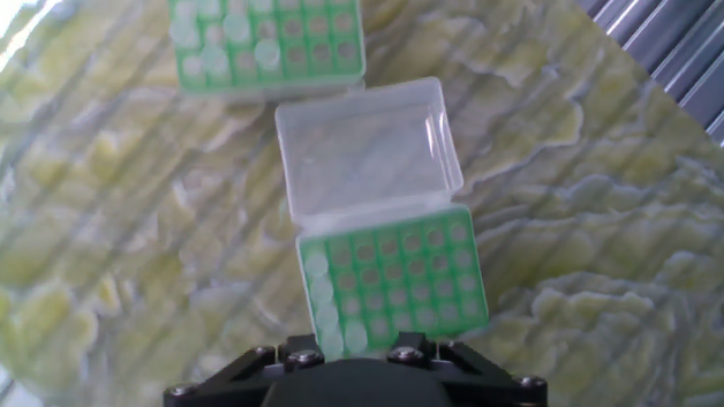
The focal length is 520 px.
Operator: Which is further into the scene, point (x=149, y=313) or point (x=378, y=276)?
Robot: Point (x=149, y=313).
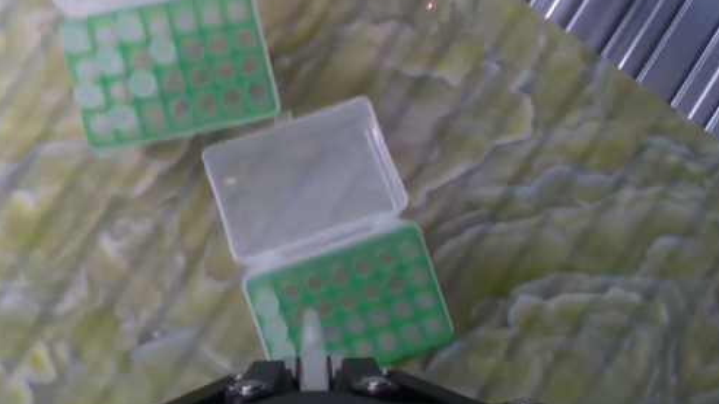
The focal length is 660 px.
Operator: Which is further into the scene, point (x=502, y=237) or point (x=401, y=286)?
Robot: Point (x=502, y=237).
